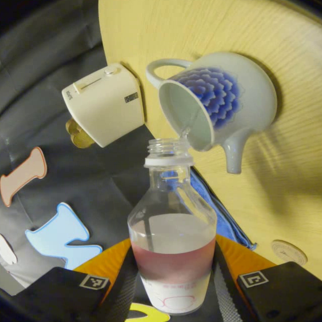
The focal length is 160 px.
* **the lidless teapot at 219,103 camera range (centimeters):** 8.5
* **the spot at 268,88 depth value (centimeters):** 8.6
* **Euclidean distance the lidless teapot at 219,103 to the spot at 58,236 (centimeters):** 63.0
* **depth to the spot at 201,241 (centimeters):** 8.7
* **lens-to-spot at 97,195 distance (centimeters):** 48.7
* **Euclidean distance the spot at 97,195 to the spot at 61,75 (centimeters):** 68.6
